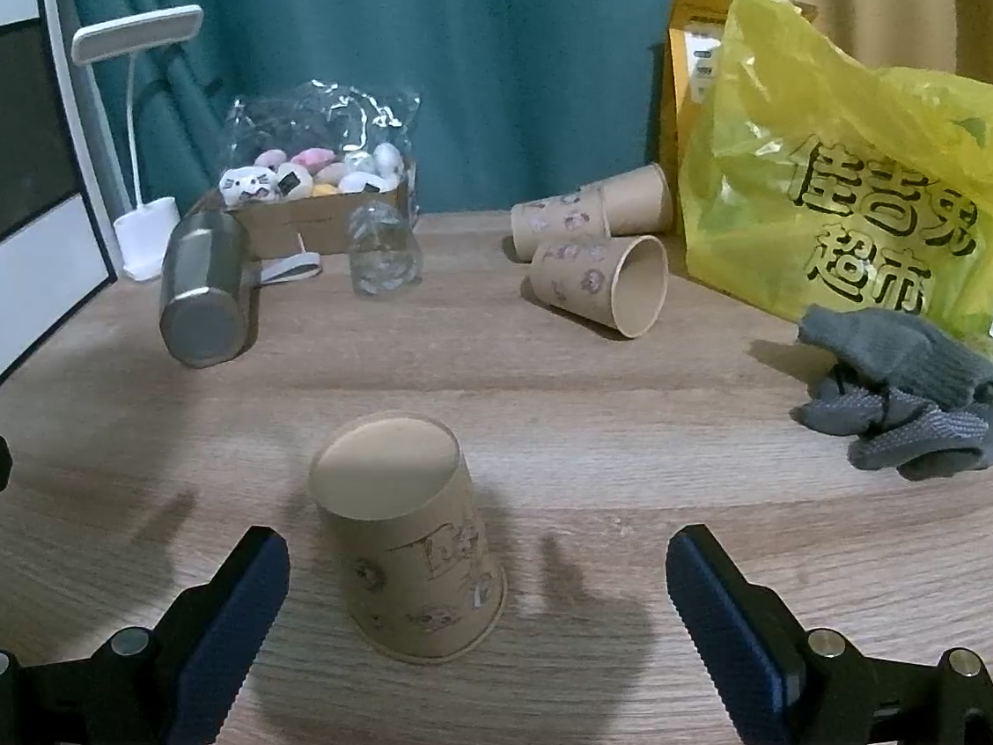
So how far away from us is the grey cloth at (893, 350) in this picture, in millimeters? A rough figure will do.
252 mm.

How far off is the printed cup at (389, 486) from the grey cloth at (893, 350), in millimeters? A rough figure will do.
289 mm.

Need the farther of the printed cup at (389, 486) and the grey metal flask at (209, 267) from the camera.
The grey metal flask.

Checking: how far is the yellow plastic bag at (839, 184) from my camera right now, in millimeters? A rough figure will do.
335 mm.

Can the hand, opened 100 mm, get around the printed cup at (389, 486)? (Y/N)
Y.

